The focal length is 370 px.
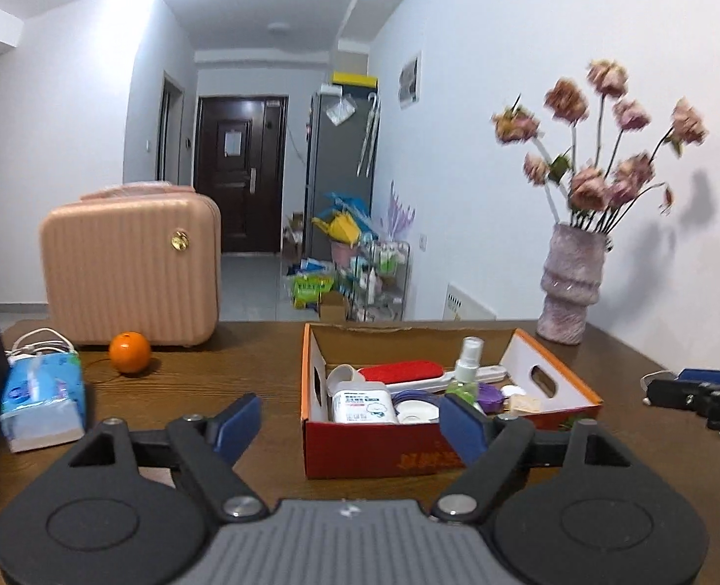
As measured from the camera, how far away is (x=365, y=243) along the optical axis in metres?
2.411

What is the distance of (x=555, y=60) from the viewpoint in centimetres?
89.0

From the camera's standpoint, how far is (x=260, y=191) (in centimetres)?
463.6

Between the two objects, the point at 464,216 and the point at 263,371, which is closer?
the point at 263,371

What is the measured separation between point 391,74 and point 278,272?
2450mm

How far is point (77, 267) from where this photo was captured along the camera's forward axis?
44.6 cm

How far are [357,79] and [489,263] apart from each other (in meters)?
2.446

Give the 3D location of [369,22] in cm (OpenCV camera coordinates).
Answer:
(10.0, -251.5, 273.8)

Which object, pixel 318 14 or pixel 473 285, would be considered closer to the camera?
pixel 473 285

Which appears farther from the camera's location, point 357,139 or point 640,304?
point 357,139

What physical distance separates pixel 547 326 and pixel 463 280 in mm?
923

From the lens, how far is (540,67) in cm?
97.2

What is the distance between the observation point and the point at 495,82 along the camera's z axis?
4.113ft

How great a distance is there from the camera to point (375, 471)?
1.058 feet

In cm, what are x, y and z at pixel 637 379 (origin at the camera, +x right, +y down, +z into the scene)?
(53.3, 15.9, 54.1)

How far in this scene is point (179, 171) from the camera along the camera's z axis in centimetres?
382.3

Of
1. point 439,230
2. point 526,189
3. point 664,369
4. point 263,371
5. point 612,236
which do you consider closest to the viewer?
point 263,371

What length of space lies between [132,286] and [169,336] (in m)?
0.099

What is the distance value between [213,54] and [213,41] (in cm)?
32.6

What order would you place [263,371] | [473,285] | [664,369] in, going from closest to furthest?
1. [263,371]
2. [664,369]
3. [473,285]

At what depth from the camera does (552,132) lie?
973 mm

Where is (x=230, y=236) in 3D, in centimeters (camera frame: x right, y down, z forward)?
(-173.8, -76.3, 470.6)

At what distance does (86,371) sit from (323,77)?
4901 millimetres
